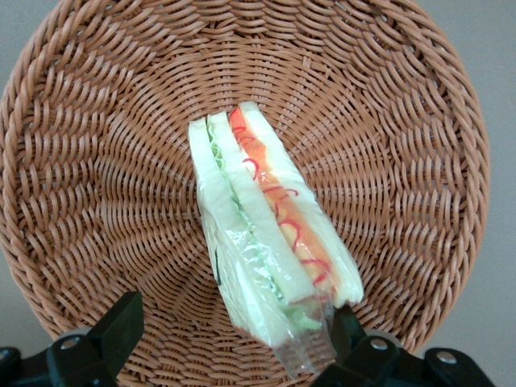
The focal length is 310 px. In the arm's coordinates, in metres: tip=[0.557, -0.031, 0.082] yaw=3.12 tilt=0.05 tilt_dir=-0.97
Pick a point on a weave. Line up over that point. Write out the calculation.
Weave: at (97, 160)
Spot straight below the gripper: (236, 298)
Gap right in the picture: about -0.109 m
Gap up in the picture: about 0.073 m
Picture right, in the arm's axes = (cos(yaw), sin(yaw)) = (cos(3.12), sin(3.12)) = (-1.000, 0.022)
Picture up, in the arm's axes = (-sin(yaw), cos(yaw)) = (-0.022, -1.000)
Move = gap right * picture right + gap up * picture up = -0.109 * (-1.000, 0.022) + 0.073 * (-0.022, -1.000) = (0.107, -0.075) m
Goal = tip + move = (0.557, -0.031) + (0.107, -0.075) = (0.664, -0.106) m
Length of the move = sqrt(0.107^2 + (-0.075)^2) = 0.131 m
Lined up before moving (within 0.02 m)? 0.131 >= 0.02, so no
